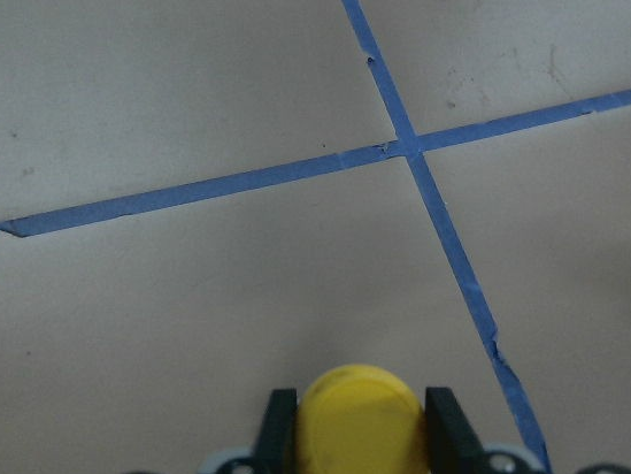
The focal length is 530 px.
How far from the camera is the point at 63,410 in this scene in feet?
0.721

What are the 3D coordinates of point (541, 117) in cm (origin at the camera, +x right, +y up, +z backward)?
(13.0, 6.8, -30.5)

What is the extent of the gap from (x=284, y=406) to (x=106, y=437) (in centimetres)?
11.0

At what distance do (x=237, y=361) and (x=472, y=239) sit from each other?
0.131m

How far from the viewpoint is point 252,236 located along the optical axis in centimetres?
25.7

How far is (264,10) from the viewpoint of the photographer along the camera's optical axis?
30.9 centimetres

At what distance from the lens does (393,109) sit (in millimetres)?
294

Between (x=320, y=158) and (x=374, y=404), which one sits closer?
(x=374, y=404)

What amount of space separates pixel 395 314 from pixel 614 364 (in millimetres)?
108

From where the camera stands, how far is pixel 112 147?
26.6cm

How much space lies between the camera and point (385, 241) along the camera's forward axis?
0.265 meters

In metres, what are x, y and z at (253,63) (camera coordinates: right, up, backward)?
(-0.034, 0.096, -0.294)

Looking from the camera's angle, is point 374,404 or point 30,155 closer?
point 374,404

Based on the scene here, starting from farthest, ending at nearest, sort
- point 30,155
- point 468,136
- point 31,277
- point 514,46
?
1. point 514,46
2. point 468,136
3. point 30,155
4. point 31,277

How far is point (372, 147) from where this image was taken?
0.284 meters

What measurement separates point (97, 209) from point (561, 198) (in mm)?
238

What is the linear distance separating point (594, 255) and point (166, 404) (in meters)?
0.222

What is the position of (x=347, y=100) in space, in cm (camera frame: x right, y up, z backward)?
(1.8, 7.5, -29.3)

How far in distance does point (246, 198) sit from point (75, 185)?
0.081 m

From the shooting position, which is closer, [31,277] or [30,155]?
[31,277]

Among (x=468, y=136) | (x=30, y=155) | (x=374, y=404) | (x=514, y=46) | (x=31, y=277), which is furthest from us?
(x=514, y=46)

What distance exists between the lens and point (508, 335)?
254mm

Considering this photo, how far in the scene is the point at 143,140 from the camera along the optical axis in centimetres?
26.9
